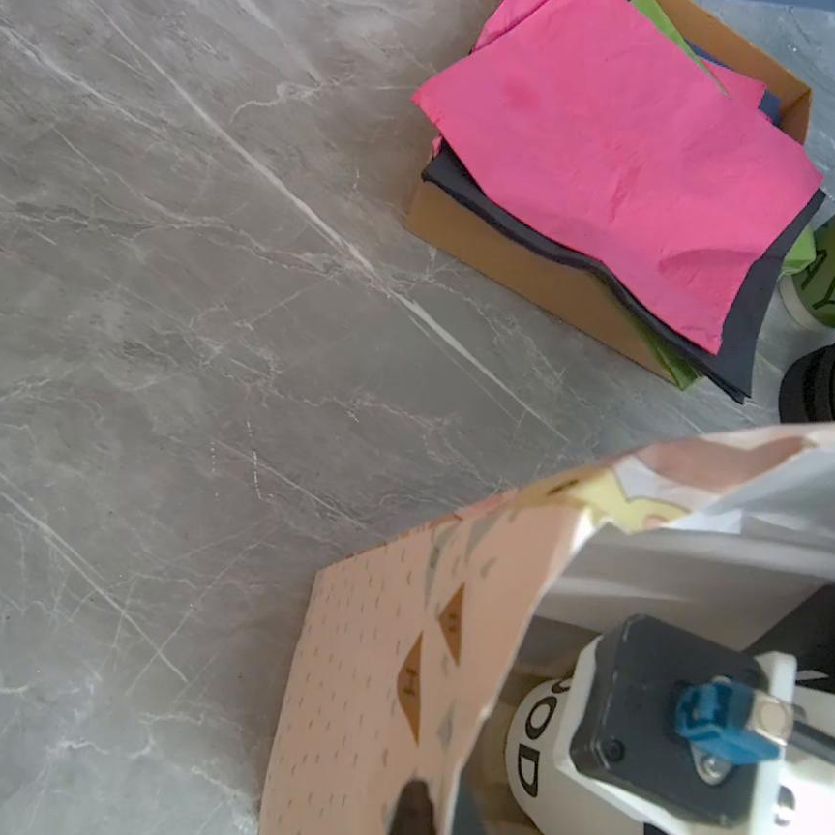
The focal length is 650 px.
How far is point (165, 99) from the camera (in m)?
0.369
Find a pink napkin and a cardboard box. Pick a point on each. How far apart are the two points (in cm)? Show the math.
Pink napkin: at (599, 138), depth ≈ 39.2 cm
Cardboard box: at (560, 288), depth ≈ 38.2 cm
Offset across the image ≈ 9.1 cm
Depth offset = 39.2 − 38.2 = 1.0 cm
Total distance = √(offset across the image² + depth offset²) = √(9.1² + 1.0²) = 9.2 cm
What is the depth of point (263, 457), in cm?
33.9
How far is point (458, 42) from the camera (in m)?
0.436
